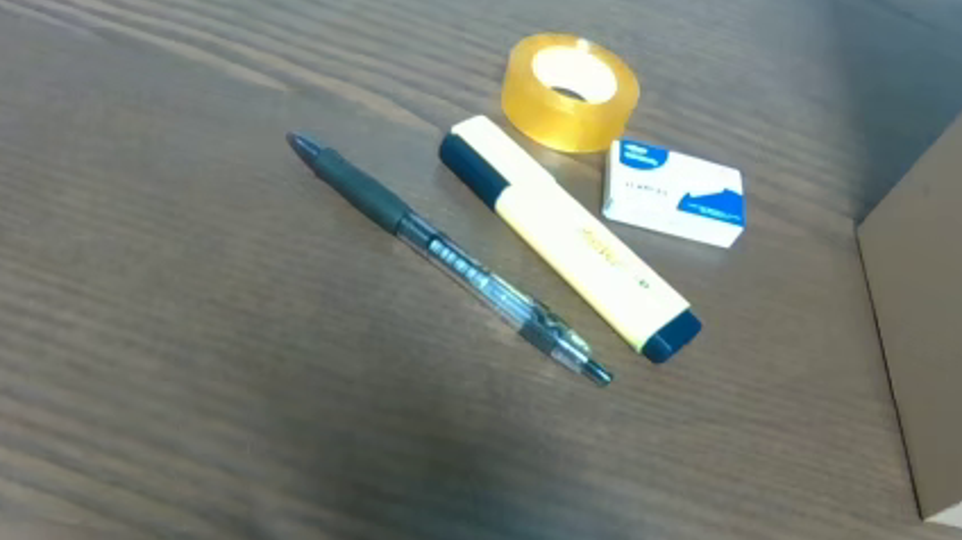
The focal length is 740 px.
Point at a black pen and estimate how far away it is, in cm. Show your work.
Location: (377, 203)
Edge pixels: (292, 134), (609, 380)
Span in pixels = sqrt((609 - 292)^2 + (380 - 134)^2) = 401 px
Actual span ≈ 14.4 cm
Distance = focal length * actual span / span in pixels = 740 * 14.4 / 401 = 26.6 cm
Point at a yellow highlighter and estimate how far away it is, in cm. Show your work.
Location: (604, 271)
Edge pixels: (455, 125), (683, 346)
Span in pixels = sqrt((683 - 455)^2 + (346 - 125)^2) = 318 px
Actual span ≈ 11.6 cm
Distance = focal length * actual span / span in pixels = 740 * 11.6 / 318 = 27.0 cm
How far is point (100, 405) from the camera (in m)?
0.204
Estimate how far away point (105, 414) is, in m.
0.203
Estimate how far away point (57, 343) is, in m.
0.211
